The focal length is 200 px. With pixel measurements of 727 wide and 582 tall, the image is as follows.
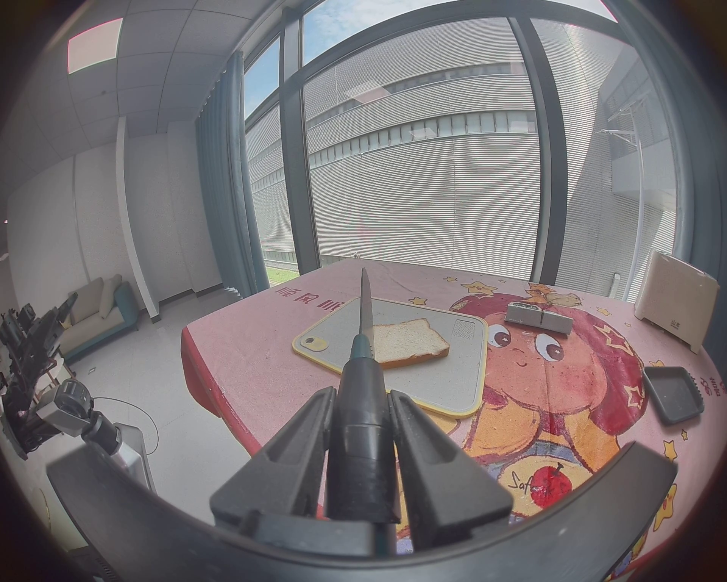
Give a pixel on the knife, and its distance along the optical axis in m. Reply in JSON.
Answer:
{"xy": [364, 351], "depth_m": 0.105}

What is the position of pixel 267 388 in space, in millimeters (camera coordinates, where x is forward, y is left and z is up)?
(202, 112, -113)

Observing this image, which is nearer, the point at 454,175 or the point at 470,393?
the point at 470,393

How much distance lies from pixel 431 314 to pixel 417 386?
16.0 cm

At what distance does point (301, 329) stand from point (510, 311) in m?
0.35

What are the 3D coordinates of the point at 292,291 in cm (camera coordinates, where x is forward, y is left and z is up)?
(47.7, 17.7, 0.0)

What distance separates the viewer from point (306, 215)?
4.466 feet

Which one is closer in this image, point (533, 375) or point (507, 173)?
point (533, 375)

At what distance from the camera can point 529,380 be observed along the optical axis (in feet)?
0.57

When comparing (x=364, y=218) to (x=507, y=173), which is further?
(x=364, y=218)

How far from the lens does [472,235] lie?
85.9 centimetres

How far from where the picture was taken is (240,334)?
1.019 ft

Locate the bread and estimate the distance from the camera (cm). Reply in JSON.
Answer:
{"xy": [405, 340], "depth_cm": 24.9}

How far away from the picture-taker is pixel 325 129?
1.07 metres

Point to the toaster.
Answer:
(676, 299)

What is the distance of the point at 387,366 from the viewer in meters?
0.22

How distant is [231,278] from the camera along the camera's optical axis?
2.17m

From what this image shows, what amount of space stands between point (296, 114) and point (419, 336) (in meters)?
1.63

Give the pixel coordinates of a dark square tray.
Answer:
(672, 394)

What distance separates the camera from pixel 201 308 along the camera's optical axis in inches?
85.59

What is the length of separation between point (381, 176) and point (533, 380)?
1122mm
